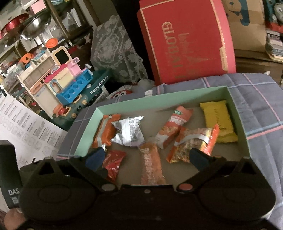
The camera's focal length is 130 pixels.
Is the mint-green box at x=237, y=110 nearer than 390 mm to the camera or not?
Yep.
Checking: how far is the long orange cake packet at x=151, y=165 from my camera right now, in millimetres?
234 mm.
what is distance between the mint-green box at x=237, y=110 and the long orange cake packet at x=151, y=165
I need it in millimetres.
200 mm.
Is the surface at x=217, y=162 nearer to the point the photo was taken from than the surface at x=79, y=153?
Yep.
Check whether the surface at x=253, y=113 lies at a greater depth than the surface at x=224, y=73.
Nope.
How much farther from the viewer is the surface at x=154, y=76 than the red packet at x=113, y=161, in millimetres?
264 mm.
The surface at x=147, y=76 or the surface at x=258, y=104: which one is nearer the camera?
The surface at x=258, y=104.
Measure how far the surface at x=224, y=73 and the red packet at x=113, y=161 are from each other. I need it in millimetres.
471 mm.
